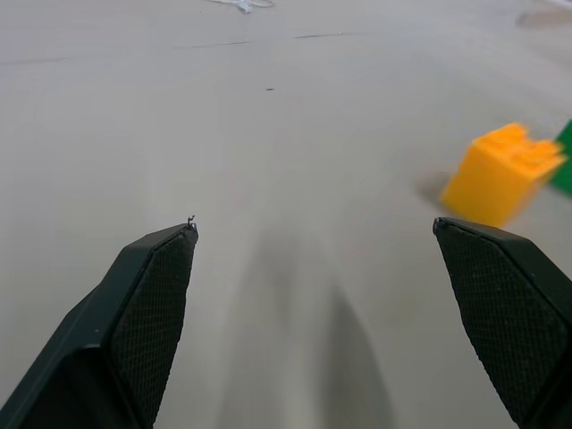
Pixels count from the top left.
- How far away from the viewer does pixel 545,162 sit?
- 15.0 cm.
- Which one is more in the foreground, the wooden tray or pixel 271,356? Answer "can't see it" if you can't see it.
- can't see it
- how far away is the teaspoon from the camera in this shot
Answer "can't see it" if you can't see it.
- can't see it
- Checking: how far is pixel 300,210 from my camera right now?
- 16.2 cm.
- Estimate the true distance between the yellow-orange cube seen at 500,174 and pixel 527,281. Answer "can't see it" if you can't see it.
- 10.4 cm.
